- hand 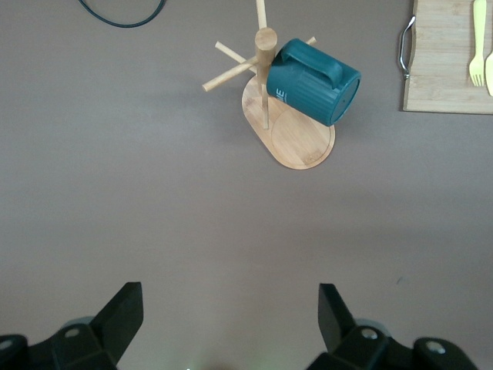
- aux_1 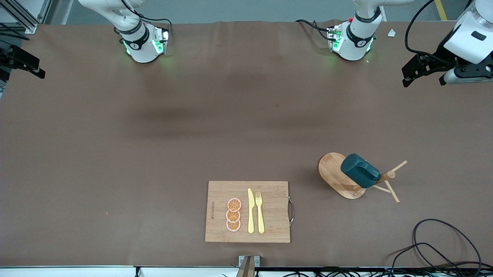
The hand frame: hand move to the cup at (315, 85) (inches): right: 4 / up: 7 / forward: 8
